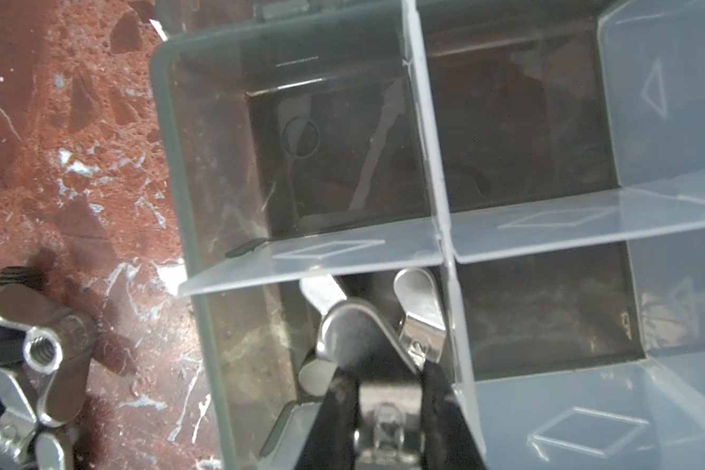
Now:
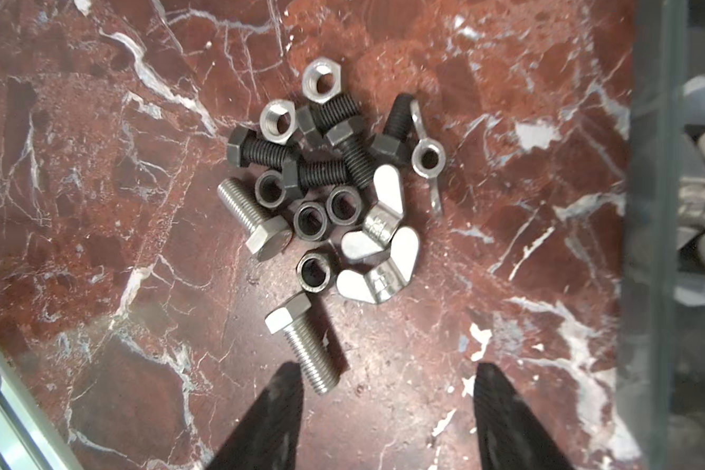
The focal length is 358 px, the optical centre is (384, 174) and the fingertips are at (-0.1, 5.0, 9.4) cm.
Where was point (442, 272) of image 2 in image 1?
[123, 454]
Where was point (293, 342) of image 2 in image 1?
out of view
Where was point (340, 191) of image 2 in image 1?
out of view
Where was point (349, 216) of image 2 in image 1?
out of view
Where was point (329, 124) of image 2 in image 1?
out of view
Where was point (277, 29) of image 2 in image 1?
out of view
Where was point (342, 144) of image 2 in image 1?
out of view
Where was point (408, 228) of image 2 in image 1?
[45, 434]
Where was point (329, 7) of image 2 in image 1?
out of view
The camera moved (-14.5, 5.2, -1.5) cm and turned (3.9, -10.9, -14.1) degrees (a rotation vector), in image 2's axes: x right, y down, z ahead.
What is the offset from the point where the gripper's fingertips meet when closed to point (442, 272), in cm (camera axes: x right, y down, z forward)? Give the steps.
Match in image 1: (123, 454)
Lens distortion: small
With the camera's turn undone = (123, 454) rotated by (-3.9, 10.9, 14.1) degrees = (151, 396)
Disparity in x = 151 - 442 = -291 px
Pixels from centre = 151 - 384 = -233 px
Depth = (focal length * move right - pixels from centre * move ahead) / disparity = (358 * (-14.5) - (-233) * (-1.5)) / (-291) = (-5191 - 349.5) / (-291) = -5540.5 / (-291) = 19.0 cm
Right of the camera: about 3.1 cm
Down from the camera: about 4.9 cm
From the fingertips = (right, down, depth) - fingertips = (3.1, 4.9, 19.0) - (-0.1, 5.0, 9.4) = (3.2, -0.1, 9.6) cm
Would closing now pinch that exact spot? no
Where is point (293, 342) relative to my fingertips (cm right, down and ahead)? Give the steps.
Match in image 1: out of view, so can't triangulate
Depth by eye: about 19.1 cm
Right of the camera: about -4.8 cm
Down from the camera: about 8.4 cm
From the fingertips = (right, down, depth) - fingertips = (-4.8, 8.4, 19.1) - (-0.1, 5.0, 9.4) = (-4.7, 3.4, 9.7) cm
Would closing now pinch that exact spot? no
